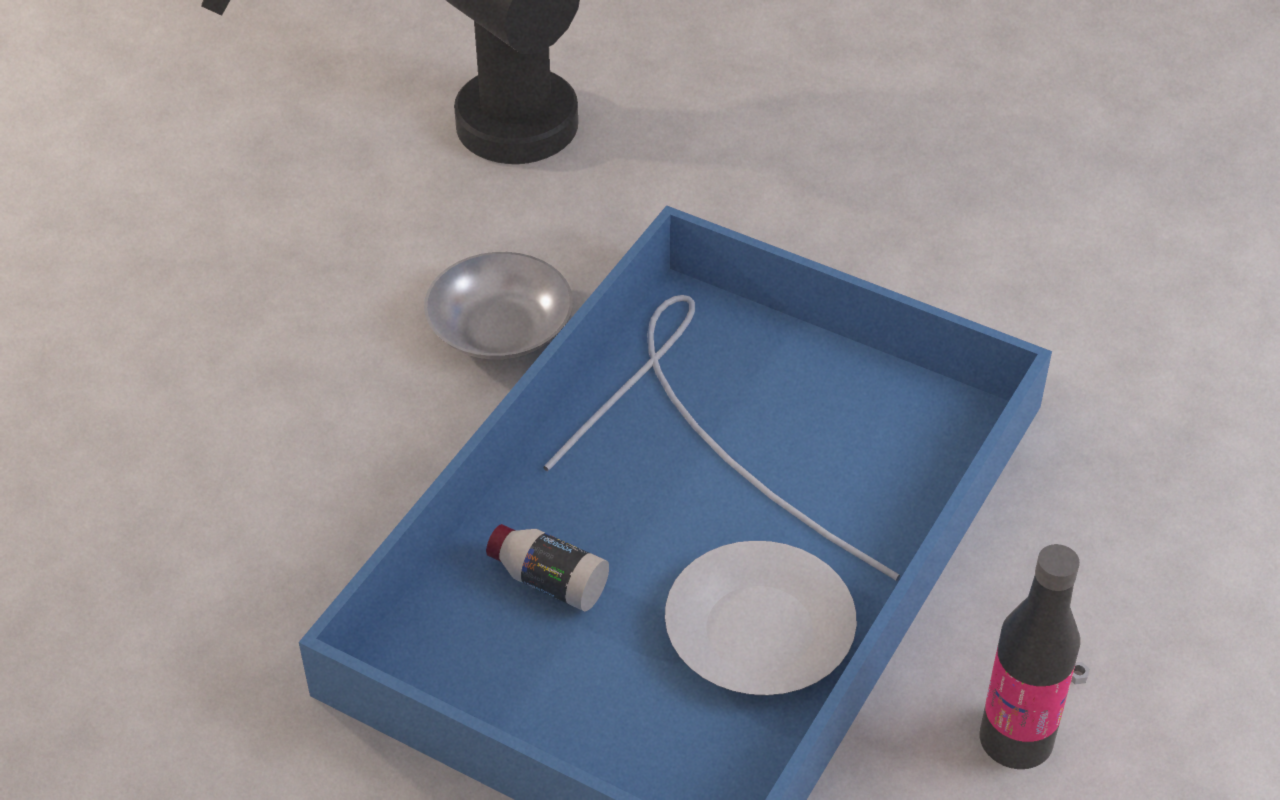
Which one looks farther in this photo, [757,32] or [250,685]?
[757,32]

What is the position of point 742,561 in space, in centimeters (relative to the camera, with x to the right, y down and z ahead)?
(8.8, 13.9, 175.1)

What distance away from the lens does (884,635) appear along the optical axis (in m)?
1.643

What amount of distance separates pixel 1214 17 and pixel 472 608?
1150 millimetres

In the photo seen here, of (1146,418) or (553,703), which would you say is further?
(1146,418)

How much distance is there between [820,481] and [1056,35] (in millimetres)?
726

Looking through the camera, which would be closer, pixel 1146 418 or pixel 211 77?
pixel 1146 418

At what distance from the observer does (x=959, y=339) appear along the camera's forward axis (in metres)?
1.878

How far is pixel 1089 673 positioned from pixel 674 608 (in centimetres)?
34.9

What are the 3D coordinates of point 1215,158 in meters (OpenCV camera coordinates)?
(0.604, -0.253, 2.138)

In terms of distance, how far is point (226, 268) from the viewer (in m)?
2.027

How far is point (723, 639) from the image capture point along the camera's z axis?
1.708 metres

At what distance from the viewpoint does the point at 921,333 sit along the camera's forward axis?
74.76 inches

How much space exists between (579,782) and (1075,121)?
1.010 m

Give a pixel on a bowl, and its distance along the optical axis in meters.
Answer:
(498, 305), 1.985 meters

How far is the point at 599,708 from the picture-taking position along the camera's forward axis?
166.6cm

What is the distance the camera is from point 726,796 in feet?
5.281

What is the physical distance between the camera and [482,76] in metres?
2.100

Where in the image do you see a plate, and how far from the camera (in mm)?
[760, 617], 1724 mm
